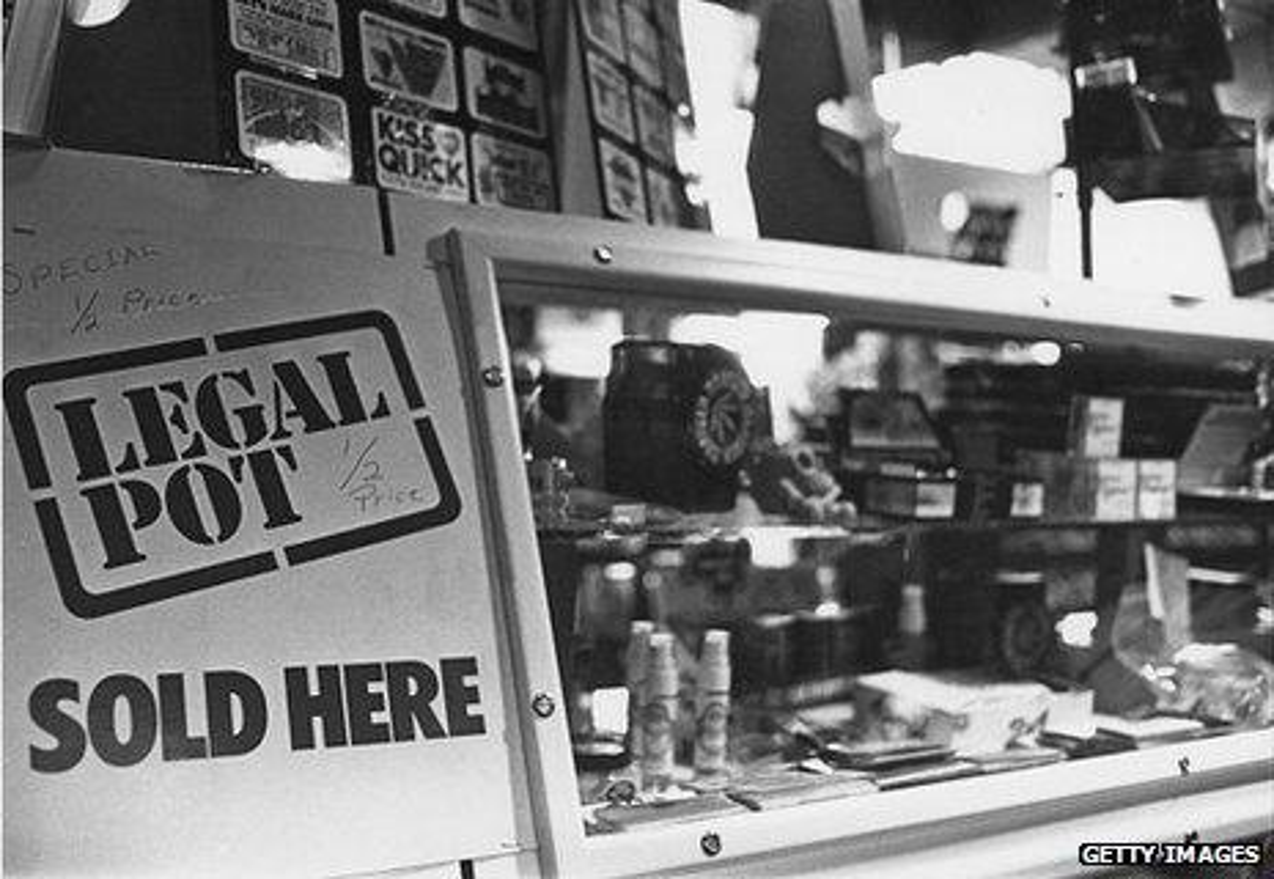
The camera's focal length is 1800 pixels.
Prompt: How far does the camera sit from the small package on shelf at x=954, y=710?
Response: 130 cm

